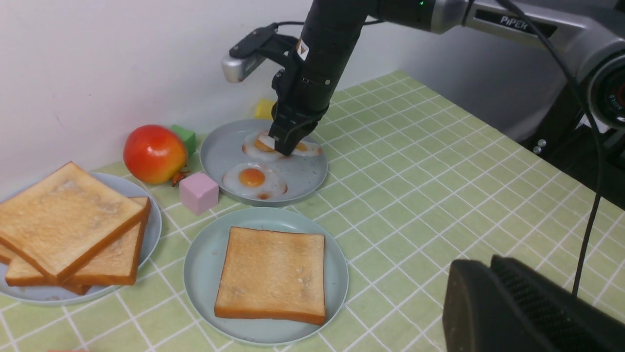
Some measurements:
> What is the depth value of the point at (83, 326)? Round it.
0.44 m, roughly.
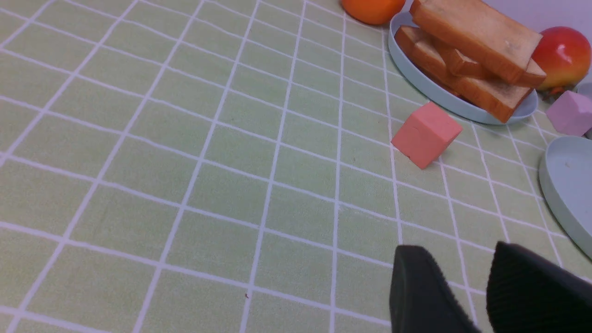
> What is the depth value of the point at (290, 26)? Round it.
0.44 m, roughly.
